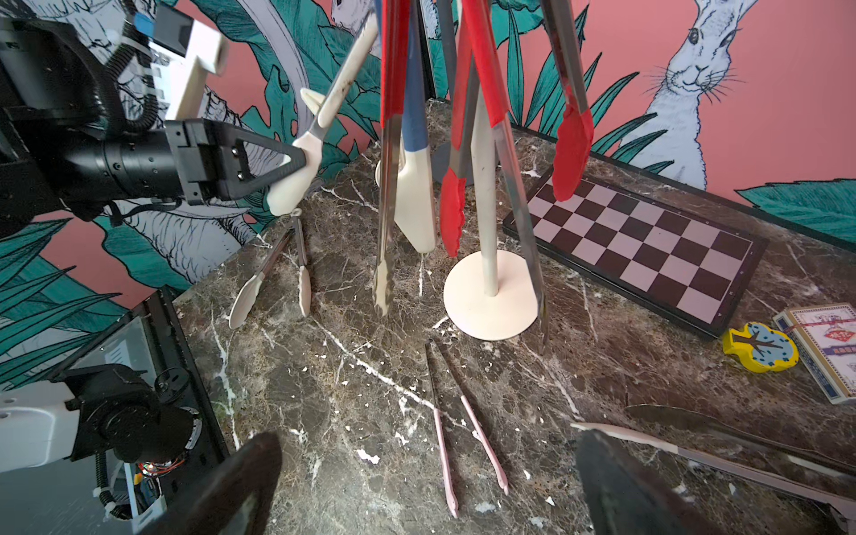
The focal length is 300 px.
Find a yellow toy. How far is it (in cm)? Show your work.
Position in the image: (765, 350)
Edge pixels: (751, 370), (769, 328)
Apparent size = sqrt((769 - 751)^2 + (370 - 328)^2) = 46 px
Real size: about 5.0 cm
Depth = focal length * real size / apparent size = 300 * 5.0 / 46 = 32.6 cm
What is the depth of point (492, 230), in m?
0.320
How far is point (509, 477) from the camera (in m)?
0.320
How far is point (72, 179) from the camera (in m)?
0.251
